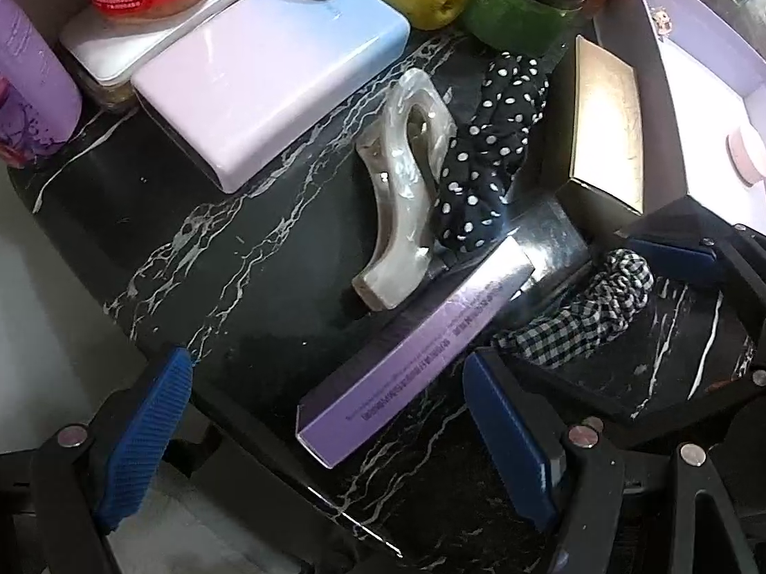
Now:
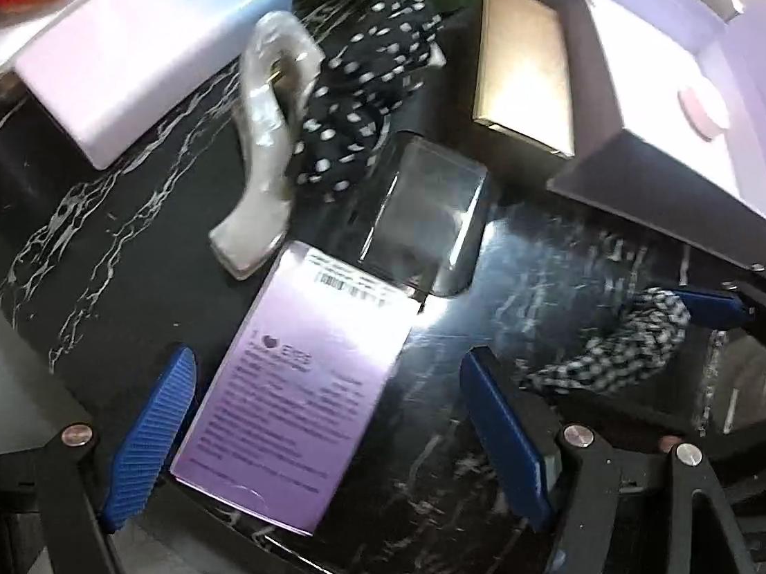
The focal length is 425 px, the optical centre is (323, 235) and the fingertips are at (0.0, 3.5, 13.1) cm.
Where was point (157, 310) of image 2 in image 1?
[286, 331]
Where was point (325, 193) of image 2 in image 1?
[462, 246]
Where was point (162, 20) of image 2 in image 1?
[287, 51]
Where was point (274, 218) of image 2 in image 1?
[418, 266]
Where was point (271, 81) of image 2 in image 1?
[408, 135]
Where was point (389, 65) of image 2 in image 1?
[519, 137]
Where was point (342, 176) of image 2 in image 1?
[481, 236]
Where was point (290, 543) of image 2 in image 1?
[382, 531]
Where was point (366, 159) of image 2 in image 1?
[500, 223]
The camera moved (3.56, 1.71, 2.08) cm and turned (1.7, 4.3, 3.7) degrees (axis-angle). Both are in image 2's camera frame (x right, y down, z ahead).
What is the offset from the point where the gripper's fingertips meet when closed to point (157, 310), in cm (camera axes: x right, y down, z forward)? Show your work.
Match in image 1: (286, 331)
Lens distortion: too large to triangulate
Depth by eye ≈ 14.5 cm
Right of the camera ≈ -6.1 cm
Down from the camera ≈ 2.7 cm
From the fingertips = (right, down, depth) - fingertips = (-6.1, 2.7, 14.5) - (0.0, 3.5, 13.1) = (-6.1, -0.8, 1.4) cm
Between the fingers? no
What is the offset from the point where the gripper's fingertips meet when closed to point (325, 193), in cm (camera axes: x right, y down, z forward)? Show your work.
Match in image 1: (462, 246)
Lens distortion: small
Without the rotation = (462, 246) rotated by (-1.7, -4.3, -3.7) degrees = (428, 250)
Parallax in x = 428 - 325 = 103 px
Pixels from centre = 428 - 323 = 105 px
Depth = (focal length · move right - pixels from centre · move ahead) / parallax = (425 · 3.56 - 105 · 2.08) / 103 = (1513 - 218.4) / 103 = 1294.6 / 103 = 12.6 cm
Right of the camera = (x - centre x) · depth / focal length = (325 - 323) · 12.6 / 425 = 0.1 cm
Down from the camera = (y - centre y) · depth / focal length = (193 - 235) · 12.6 / 425 = -1.2 cm
From the fingertips = (right, down, depth) - fingertips = (0.1, -1.2, 12.6) - (0.0, 3.5, 13.1) = (0.1, -4.7, -0.5) cm
Between the fingers? no
